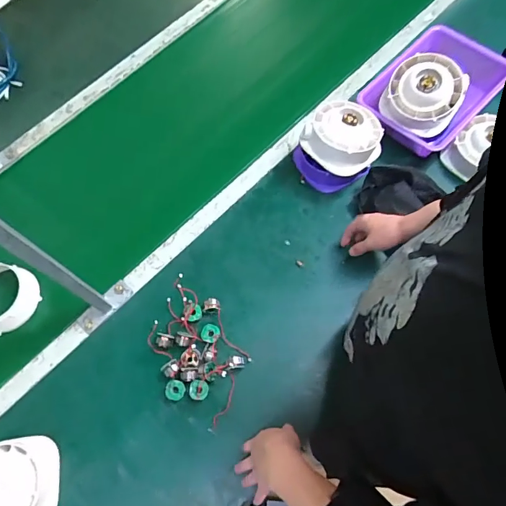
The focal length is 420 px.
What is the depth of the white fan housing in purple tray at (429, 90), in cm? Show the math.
Edges: (446, 55), (404, 128)
Actual size ~ 15.7 cm
Size in the image = sqrt((446 - 404)**2 + (128 - 55)**2) = 84 px
Distance from the camera = focal length * actual size / size in the image = 420 * 15.7 / 84 = 78.5 cm
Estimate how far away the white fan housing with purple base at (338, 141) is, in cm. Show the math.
Edges: (365, 108), (309, 185)
Actual size ~ 18.5 cm
Size in the image = sqrt((365 - 309)**2 + (185 - 108)**2) = 95 px
Distance from the camera = focal length * actual size / size in the image = 420 * 18.5 / 95 = 81.8 cm
